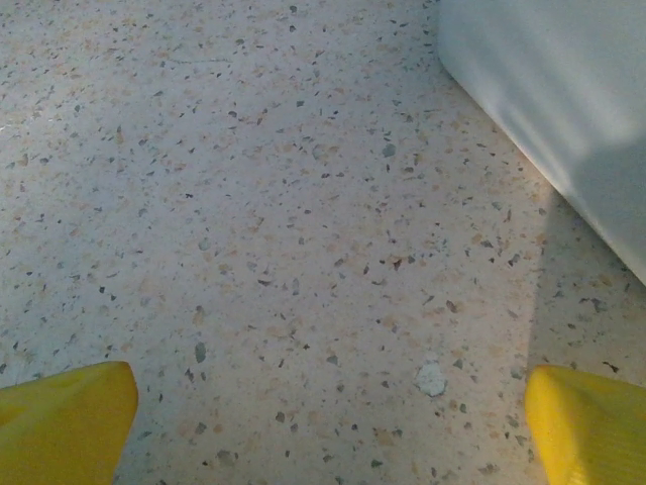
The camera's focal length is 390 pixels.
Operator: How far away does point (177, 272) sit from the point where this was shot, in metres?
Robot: roughly 0.123 metres
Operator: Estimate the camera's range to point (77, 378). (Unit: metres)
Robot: roughly 0.081 metres
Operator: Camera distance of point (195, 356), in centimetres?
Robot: roughly 11.1 centimetres
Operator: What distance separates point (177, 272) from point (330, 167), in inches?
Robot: roughly 2.3 inches
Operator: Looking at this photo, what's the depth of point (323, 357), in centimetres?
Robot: roughly 10.6 centimetres
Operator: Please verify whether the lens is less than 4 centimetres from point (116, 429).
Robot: no
